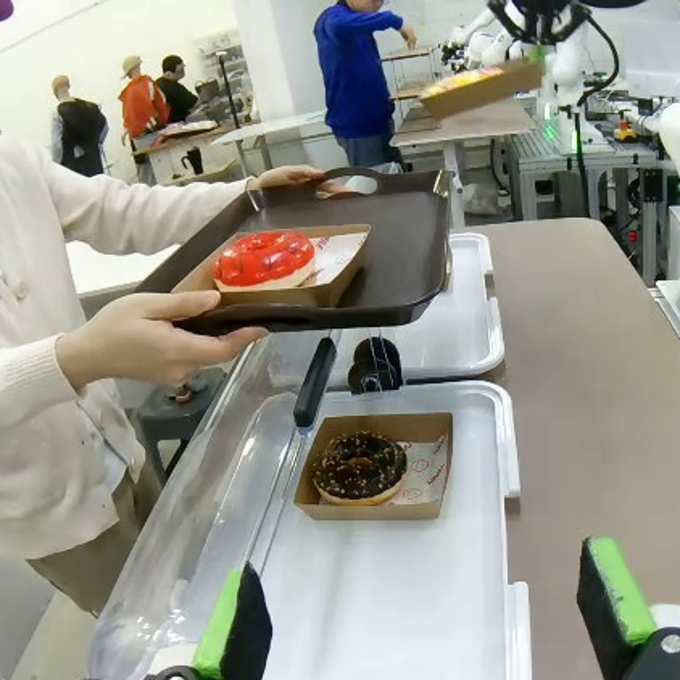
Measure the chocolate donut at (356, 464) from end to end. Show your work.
Real size ≈ 8.8 cm
Edge pixels: (316, 465), (406, 465)
Apparent size = 406 - 316 = 90 px
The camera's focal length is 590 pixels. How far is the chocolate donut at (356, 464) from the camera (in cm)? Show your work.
Distance = focal length * real size / apparent size = 590 * 8.8 / 90 = 57.7 cm
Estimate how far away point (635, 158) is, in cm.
202.5
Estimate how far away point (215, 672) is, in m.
0.111
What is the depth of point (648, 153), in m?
2.008
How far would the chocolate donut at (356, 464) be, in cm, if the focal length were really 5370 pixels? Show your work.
Distance = focal length * real size / apparent size = 5370 * 8.8 / 90 = 525.1 cm
